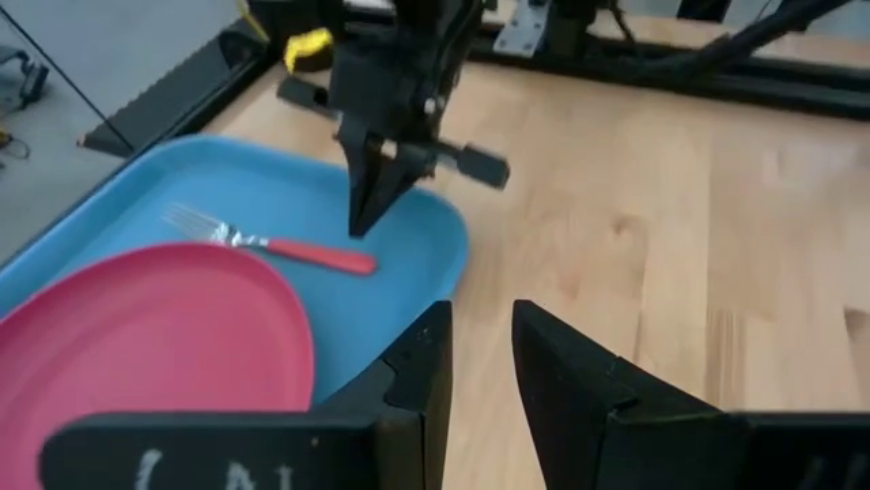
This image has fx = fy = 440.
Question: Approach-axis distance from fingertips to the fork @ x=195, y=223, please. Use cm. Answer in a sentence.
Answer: Looking down the gripper's axis, the fingertips are behind the fork @ x=195, y=223 by 30cm.

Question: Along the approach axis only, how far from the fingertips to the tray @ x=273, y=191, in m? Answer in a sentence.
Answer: Counting only the direction the gripper points, the tray @ x=273, y=191 is ahead of the jaw tips by 0.33m.

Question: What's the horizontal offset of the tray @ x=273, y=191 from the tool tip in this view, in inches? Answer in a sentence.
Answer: Relative to the jaws, the side-to-side position of the tray @ x=273, y=191 is 7in to the left.

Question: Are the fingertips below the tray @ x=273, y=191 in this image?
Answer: Yes.

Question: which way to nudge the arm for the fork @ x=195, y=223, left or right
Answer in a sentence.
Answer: In this image, the fork @ x=195, y=223 sits on the gripper's left.

